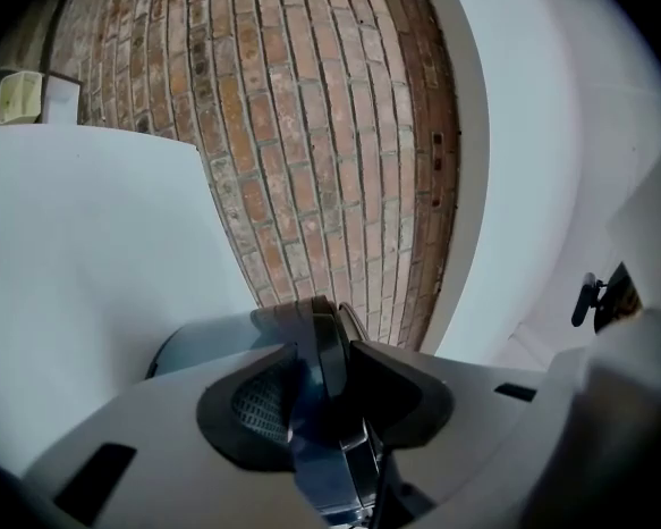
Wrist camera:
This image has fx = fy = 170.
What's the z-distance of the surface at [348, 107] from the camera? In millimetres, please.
The depth is 305 mm.

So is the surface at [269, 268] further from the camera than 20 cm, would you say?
Yes.

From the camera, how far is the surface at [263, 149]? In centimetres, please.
Approximately 31.1 cm.

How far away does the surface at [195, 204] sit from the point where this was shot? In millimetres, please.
It's 261 mm away.

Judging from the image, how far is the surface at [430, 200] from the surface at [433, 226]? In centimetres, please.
9.3 cm or so.

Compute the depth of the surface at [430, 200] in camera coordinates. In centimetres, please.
The depth is 46.8 cm.

